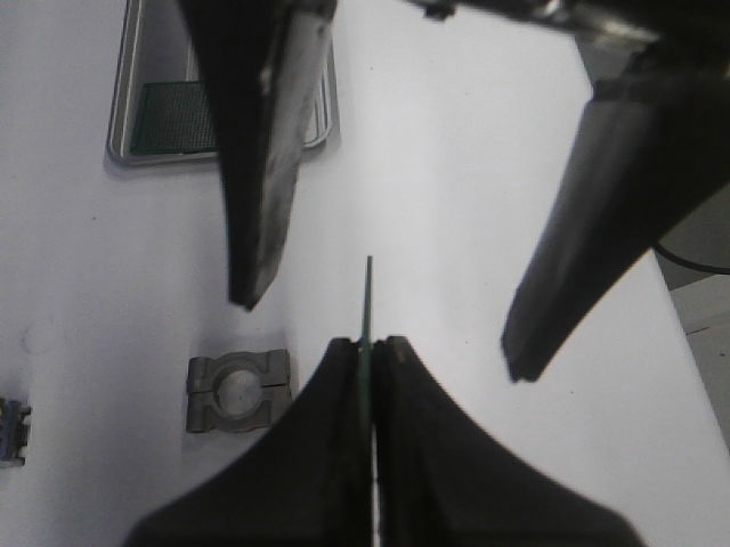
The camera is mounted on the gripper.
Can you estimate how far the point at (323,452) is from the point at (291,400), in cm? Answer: 22.9cm
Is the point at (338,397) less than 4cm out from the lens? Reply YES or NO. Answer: NO
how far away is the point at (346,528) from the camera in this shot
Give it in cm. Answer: 6.8cm
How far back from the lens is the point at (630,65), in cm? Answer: 12.1cm
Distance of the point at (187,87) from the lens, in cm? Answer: 39.2cm
